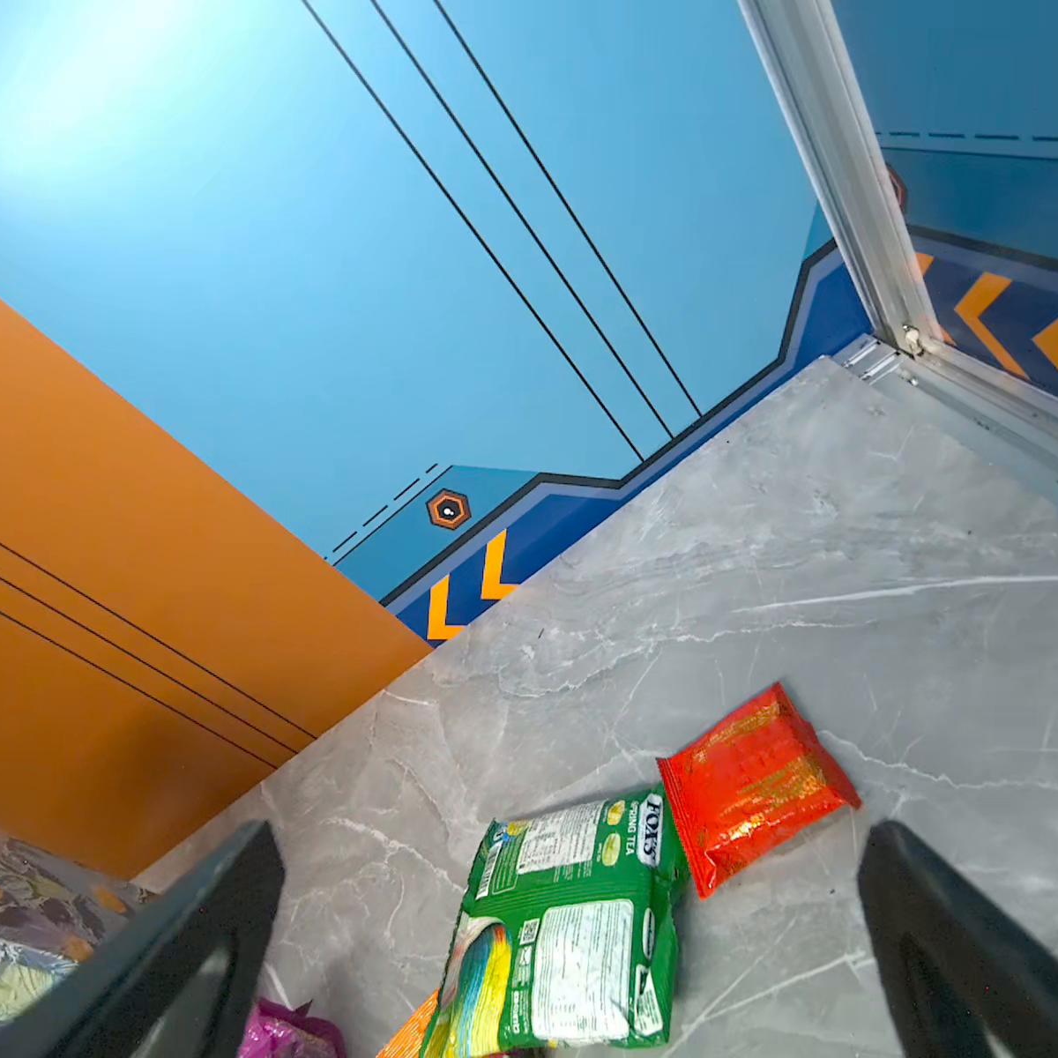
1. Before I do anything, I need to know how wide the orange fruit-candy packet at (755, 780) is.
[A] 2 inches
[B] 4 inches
B
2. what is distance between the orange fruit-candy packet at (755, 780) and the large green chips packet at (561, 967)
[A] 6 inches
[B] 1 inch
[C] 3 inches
A
